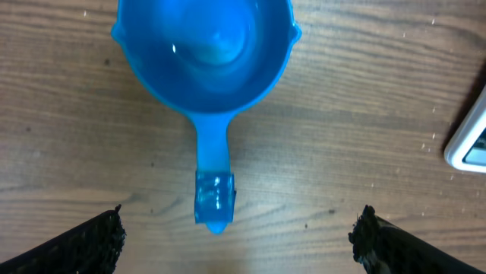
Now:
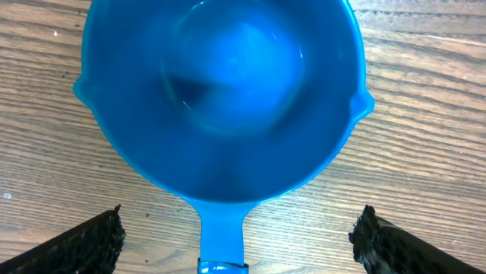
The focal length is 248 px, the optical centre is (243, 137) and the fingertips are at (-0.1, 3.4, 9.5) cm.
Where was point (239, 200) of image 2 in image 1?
[223, 112]
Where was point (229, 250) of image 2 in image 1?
[219, 159]
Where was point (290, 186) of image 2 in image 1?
[256, 96]
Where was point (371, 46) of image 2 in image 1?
[310, 13]
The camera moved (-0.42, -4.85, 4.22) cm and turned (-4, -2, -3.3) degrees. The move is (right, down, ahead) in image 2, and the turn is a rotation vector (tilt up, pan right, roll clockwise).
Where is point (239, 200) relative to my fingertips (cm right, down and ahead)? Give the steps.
Match in image 1: (223, 112)
Lens distortion: small
With the camera's turn undone = (223, 112) rotated by (4, 2, 3.3) degrees = (234, 94)
Shift in y = 94 − 200 = -106 px
Pixels from centre = 94 − 137 = -43 px
Depth = (focal length × move down − pixels from centre × move ahead) / shift = (248 × (-4.85) − (-43) × 4.22) / (-106) = (-1202.8 − (-181.46)) / (-106) = -1021.34 / (-106) = 9.6 cm
Right of the camera = (x − centre x) × depth / focal length = (239 − 243) × 9.6 / 248 = -0.2 cm
Down from the camera = (y − centre y) × depth / focal length = (200 − 137) × 9.6 / 248 = 2.4 cm
From the fingertips = (right, down, depth) − fingertips = (-0.2, 2.4, 9.6) − (-0.1, 3.4, 9.5) = (-0.1, -1.0, 0.1) cm
Between the fingers? maybe
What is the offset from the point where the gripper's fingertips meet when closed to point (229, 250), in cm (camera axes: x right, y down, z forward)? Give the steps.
Match in image 1: (219, 159)
Lens distortion: small
With the camera's turn undone = (219, 159) rotated by (4, 2, 3.3) degrees = (227, 140)
Shift in y = 140 − 250 = -110 px
Pixels from centre = 140 − 137 = 3 px
Depth = (focal length × move down − pixels from centre × move ahead) / shift = (248 × (-4.85) − 3 × 4.22) / (-110) = (-1202.8 − 12.66) / (-110) = -1215.46 / (-110) = 11.0 cm
Right of the camera = (x − centre x) × depth / focal length = (229 − 243) × 11.0 / 248 = -0.6 cm
Down from the camera = (y − centre y) × depth / focal length = (250 − 137) × 11.0 / 248 = 5.0 cm
From the fingertips = (right, down, depth) − fingertips = (-0.6, 5.0, 11.0) − (-0.1, 3.4, 9.5) = (-0.5, 1.6, 1.5) cm
Between the fingers? no
